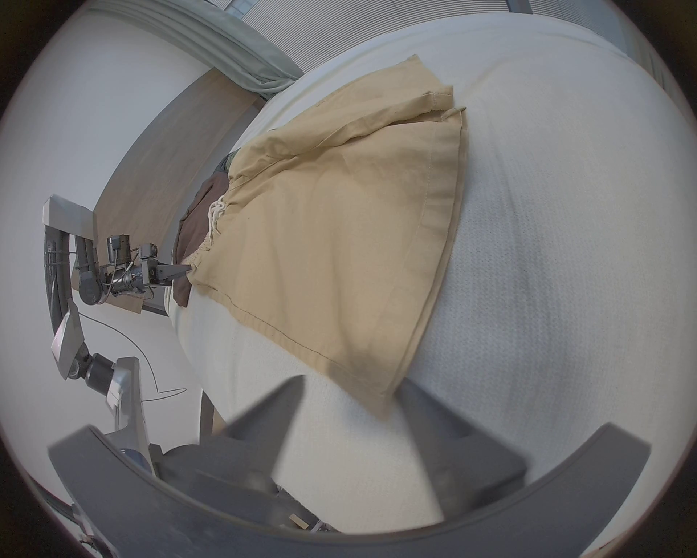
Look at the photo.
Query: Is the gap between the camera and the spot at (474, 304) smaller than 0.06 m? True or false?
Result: false
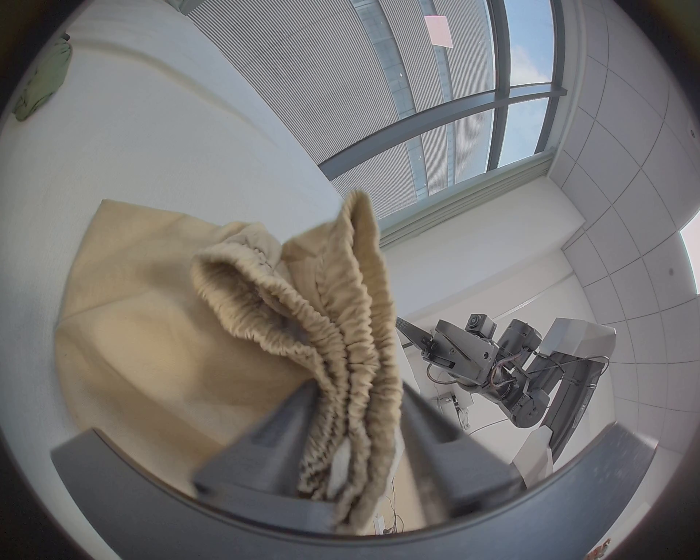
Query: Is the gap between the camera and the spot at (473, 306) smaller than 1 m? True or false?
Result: false
